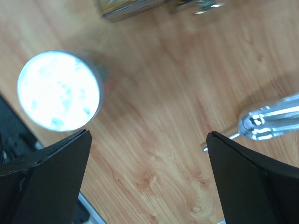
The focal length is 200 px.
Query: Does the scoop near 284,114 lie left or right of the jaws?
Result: right
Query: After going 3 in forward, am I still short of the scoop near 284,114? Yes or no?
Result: Yes
